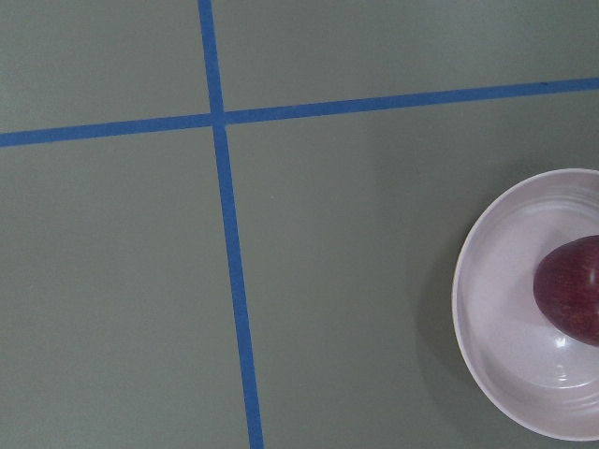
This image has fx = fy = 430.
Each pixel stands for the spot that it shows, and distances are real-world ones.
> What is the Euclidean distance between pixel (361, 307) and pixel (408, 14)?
Approx. 23.5 cm.
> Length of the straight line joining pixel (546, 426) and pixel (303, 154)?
Approx. 26.8 cm.
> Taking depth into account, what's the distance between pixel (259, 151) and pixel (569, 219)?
Approx. 24.8 cm.
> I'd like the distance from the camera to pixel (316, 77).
Approx. 33.7 cm.
